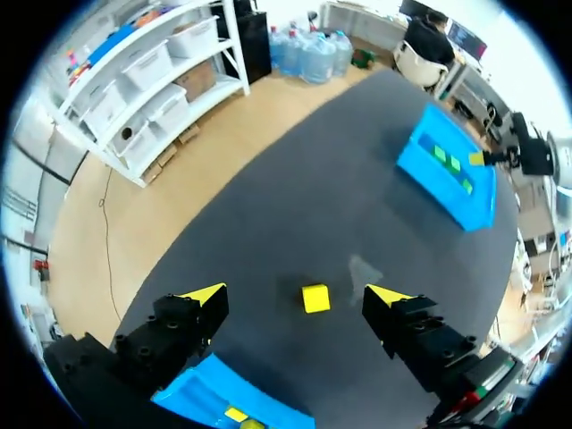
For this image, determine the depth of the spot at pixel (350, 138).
about 32.0 centimeters
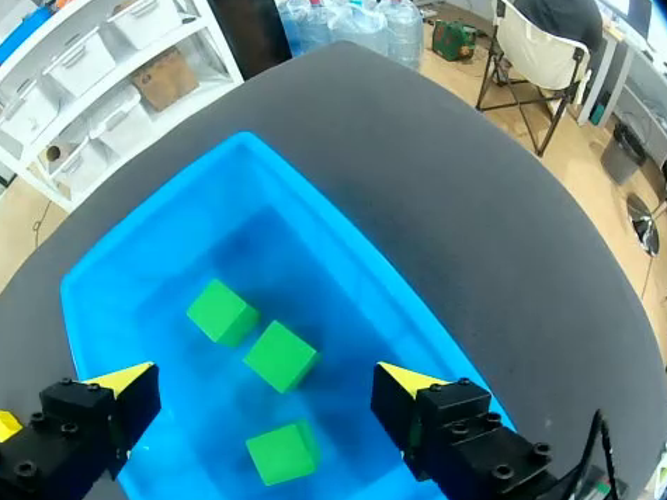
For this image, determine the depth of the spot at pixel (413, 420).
about 7.8 centimeters
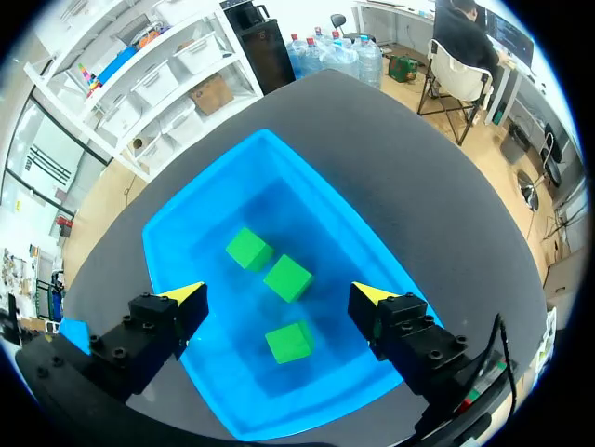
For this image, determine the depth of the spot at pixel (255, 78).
about 114.4 centimeters
